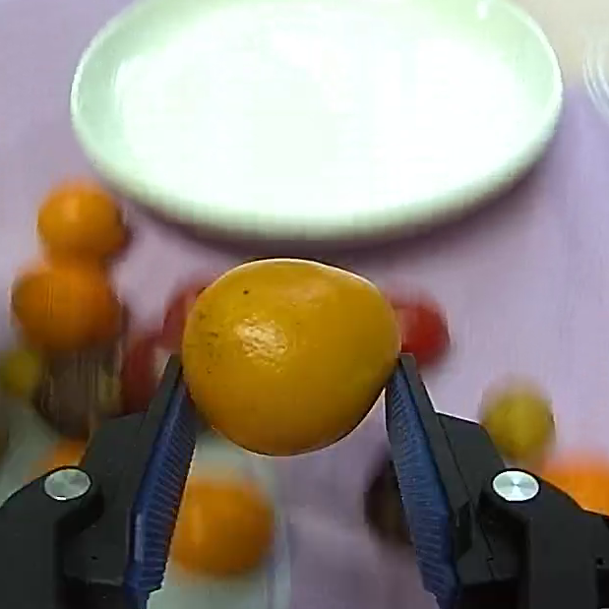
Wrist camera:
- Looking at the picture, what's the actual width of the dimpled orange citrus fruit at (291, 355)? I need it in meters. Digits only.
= 0.040
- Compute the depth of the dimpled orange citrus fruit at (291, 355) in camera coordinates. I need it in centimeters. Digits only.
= 10.0
